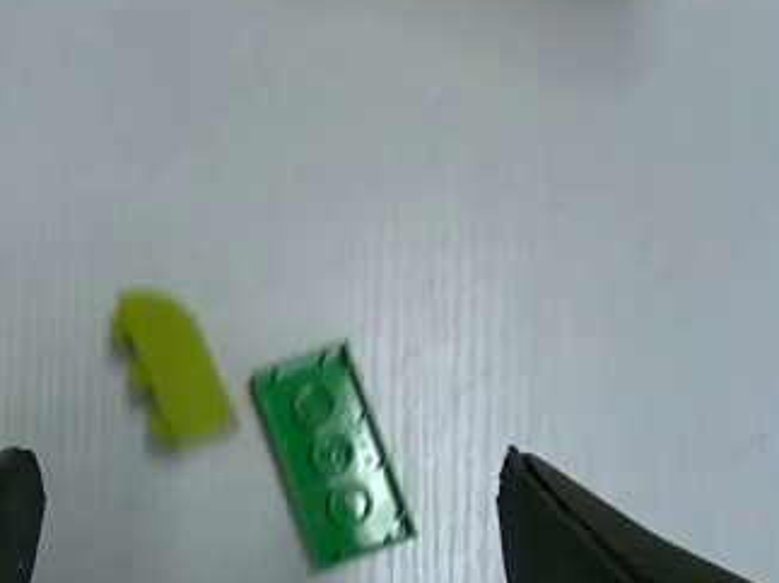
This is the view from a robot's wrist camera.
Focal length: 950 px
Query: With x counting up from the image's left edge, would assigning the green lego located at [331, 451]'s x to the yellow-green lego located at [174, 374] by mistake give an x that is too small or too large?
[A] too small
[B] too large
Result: [B] too large
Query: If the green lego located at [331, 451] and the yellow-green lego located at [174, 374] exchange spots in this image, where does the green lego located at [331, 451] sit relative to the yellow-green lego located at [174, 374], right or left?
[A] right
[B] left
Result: [B] left
